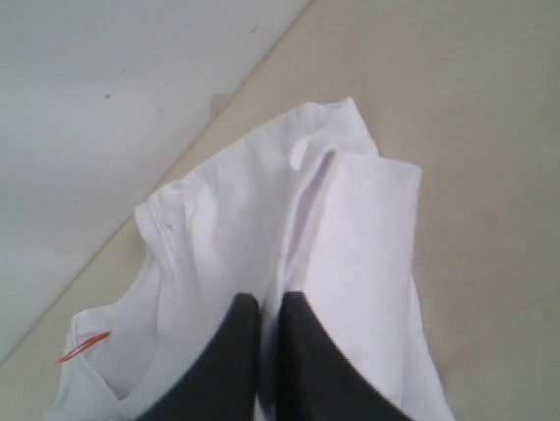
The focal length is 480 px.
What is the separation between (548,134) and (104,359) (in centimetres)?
33.9

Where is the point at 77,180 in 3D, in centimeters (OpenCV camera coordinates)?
(-13.7, -2.0, 32.7)

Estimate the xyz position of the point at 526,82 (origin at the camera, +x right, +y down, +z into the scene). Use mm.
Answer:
(78, -41, 156)

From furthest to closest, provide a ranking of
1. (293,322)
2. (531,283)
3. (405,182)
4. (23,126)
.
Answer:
(23,126) > (405,182) > (531,283) > (293,322)

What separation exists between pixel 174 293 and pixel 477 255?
19.5 cm

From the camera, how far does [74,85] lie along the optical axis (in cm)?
24.9

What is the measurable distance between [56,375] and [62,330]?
1.88 inches

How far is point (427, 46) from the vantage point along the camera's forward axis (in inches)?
7.36

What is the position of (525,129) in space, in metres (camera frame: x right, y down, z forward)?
(0.077, -0.026, 0.155)

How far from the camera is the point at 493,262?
0.518ft

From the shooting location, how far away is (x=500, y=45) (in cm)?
16.4

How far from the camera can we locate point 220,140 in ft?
0.99

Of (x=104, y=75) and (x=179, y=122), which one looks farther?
(x=179, y=122)

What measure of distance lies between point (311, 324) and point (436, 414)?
0.307ft

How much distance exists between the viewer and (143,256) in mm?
367

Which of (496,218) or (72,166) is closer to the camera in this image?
(496,218)

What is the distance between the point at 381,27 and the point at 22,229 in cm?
30.2

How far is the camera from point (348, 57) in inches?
8.71

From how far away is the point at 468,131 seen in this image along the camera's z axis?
0.17m

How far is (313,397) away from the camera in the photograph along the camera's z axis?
0.244ft

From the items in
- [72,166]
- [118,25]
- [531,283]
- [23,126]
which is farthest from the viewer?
[72,166]

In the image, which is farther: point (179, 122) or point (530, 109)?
point (179, 122)

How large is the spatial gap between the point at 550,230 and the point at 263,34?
0.17 m
